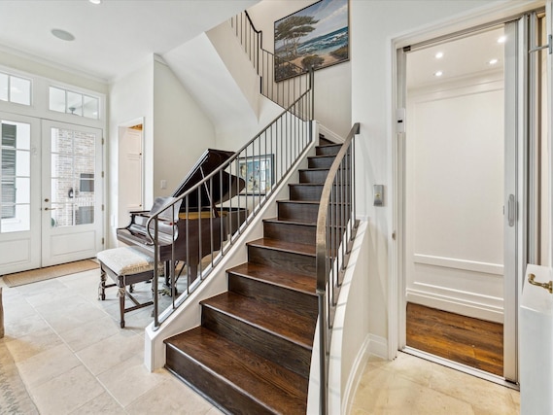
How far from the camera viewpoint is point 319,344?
1.31 meters

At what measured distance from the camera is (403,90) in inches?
84.4

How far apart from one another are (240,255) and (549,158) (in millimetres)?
2230

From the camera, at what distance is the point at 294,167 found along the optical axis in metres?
3.23

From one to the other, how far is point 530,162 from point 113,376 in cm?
312

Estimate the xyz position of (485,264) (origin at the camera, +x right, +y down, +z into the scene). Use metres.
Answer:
(2.15, 0.59, 2.87)

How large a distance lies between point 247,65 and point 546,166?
383 centimetres

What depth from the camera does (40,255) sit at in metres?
4.05

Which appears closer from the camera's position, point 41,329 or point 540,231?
point 540,231

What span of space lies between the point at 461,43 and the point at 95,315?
4243mm

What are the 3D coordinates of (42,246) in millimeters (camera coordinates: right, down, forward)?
(-3770, 623, 4067)

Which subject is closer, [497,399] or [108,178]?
[497,399]

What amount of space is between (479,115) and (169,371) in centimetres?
373

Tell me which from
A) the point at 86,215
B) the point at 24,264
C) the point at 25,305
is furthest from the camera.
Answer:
the point at 86,215

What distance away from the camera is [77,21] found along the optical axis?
125 inches

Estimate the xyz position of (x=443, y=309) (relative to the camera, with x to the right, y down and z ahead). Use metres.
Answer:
(1.85, 1.14, 3.06)

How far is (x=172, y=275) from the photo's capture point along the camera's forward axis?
6.74ft

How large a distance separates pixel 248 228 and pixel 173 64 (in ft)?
10.5

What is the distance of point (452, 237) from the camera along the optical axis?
3.08m

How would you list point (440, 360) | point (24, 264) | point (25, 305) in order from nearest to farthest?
point (440, 360)
point (25, 305)
point (24, 264)

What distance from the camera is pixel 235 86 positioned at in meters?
3.97

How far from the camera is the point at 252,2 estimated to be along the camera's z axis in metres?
3.00

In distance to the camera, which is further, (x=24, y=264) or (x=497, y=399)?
(x=24, y=264)
